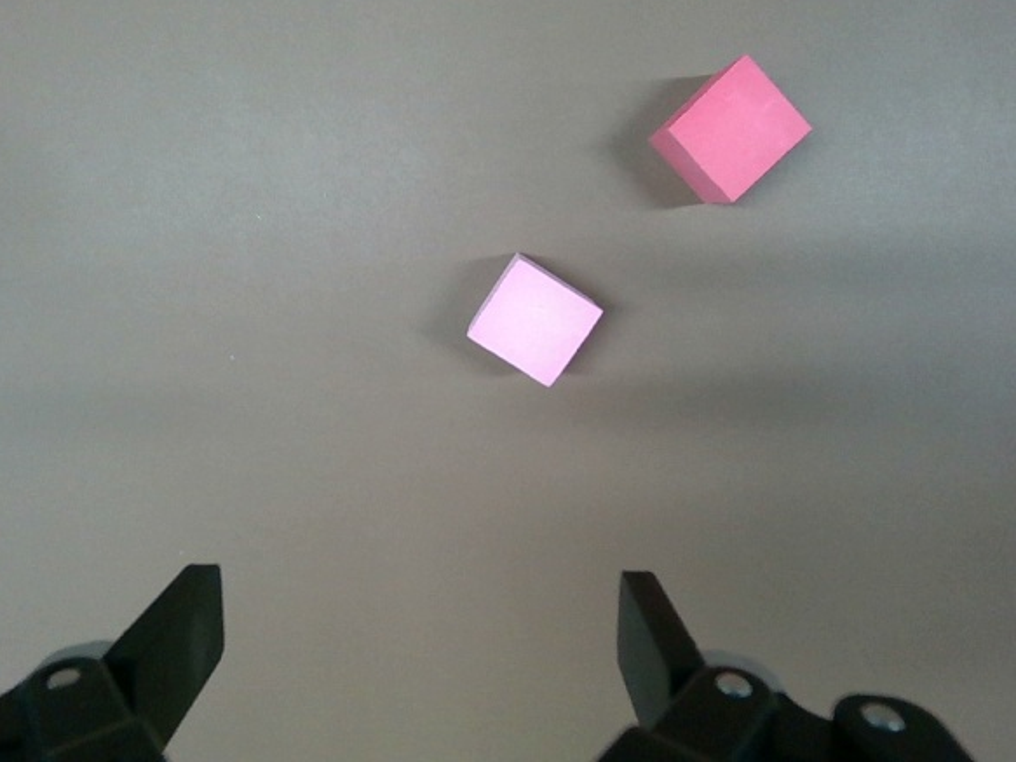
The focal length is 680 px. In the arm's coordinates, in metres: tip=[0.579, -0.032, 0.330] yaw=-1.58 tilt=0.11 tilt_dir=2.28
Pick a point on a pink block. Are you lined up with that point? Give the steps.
Pink block: pixel (534, 321)
Spot straight below the gripper: (486, 363)
Error right in the image ≈ 0.034 m
Error up in the image ≈ 0.037 m
Image right, in the arm's axes = (cos(yaw), sin(yaw)) = (cos(-1.58), sin(-1.58)) = (-0.009, -1.000)
Image up, in the arm's axes = (-sin(yaw), cos(yaw)) = (1.000, -0.009)
Move = error right × image right + error up × image up = 0.034 × (-0.009, -1.000) + 0.037 × (1.000, -0.009) = (0.037, -0.034) m
Goal = tip + move = (0.579, -0.032) + (0.037, -0.034) = (0.616, -0.066) m
Distance to move = √(0.037² + (-0.034)²) = 0.050 m
Lined up (within 0.02 m)? 0.050 ≥ 0.02, so no
